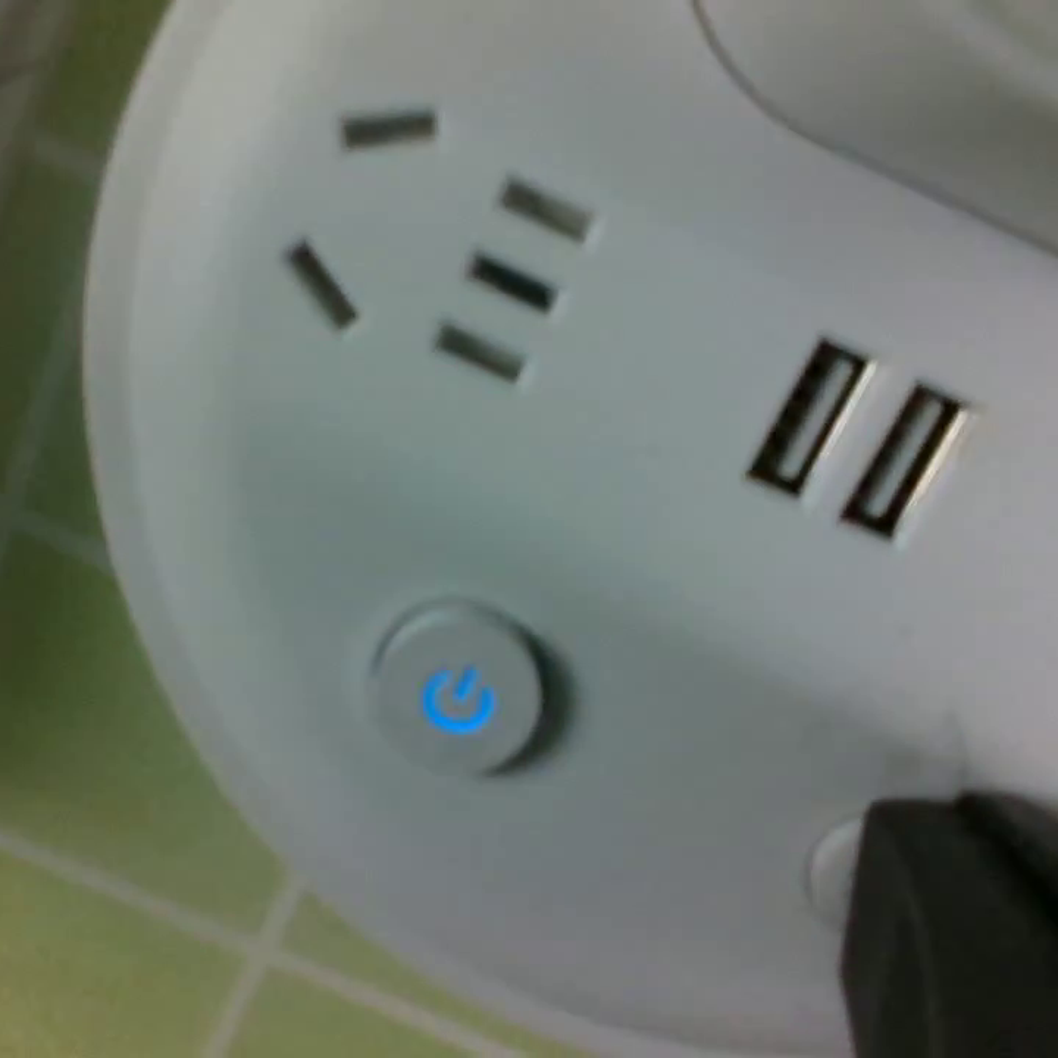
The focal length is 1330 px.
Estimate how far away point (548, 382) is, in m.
0.111
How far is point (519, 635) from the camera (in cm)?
11.7
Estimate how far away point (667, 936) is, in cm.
12.7
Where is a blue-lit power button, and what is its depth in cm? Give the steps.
Pixel: (457, 703)
Endpoints: (457, 603), (457, 773)
Size in pixels = 773 − 603 = 170 px
Real size ≈ 1.6 cm
Depth = focal length × real size ÷ size in pixels = 1330 × 1.6 ÷ 170 = 12.5 cm
